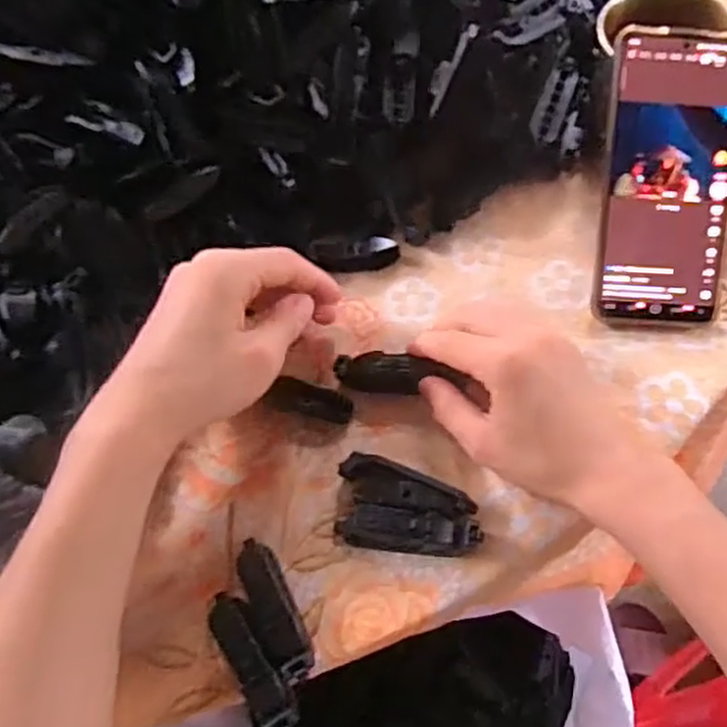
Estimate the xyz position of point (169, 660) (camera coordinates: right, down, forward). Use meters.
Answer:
(-0.091, 0.144, 0.350)

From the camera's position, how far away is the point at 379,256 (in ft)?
1.506

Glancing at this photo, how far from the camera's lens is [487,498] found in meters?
0.376

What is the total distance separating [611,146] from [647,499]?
0.209 m

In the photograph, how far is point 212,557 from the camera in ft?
1.239

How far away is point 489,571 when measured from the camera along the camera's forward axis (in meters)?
0.359

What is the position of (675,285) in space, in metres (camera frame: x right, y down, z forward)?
(0.190, -0.047, 0.412)

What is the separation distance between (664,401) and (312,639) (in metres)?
0.237

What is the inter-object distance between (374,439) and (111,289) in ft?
0.555

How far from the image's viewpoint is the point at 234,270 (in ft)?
1.203

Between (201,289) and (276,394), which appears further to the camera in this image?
(276,394)

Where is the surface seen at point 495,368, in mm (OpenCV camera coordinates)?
(68, 4, 352)

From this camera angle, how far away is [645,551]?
31.9 cm

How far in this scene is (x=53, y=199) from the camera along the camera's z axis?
1.410 ft

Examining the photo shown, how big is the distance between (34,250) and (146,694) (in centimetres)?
24.1

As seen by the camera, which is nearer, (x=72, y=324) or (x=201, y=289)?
(x=201, y=289)

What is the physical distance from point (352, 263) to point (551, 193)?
15.1 centimetres

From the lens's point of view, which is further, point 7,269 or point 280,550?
point 7,269

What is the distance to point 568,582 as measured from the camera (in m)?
0.409

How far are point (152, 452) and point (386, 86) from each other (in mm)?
264

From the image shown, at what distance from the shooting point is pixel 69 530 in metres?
0.320
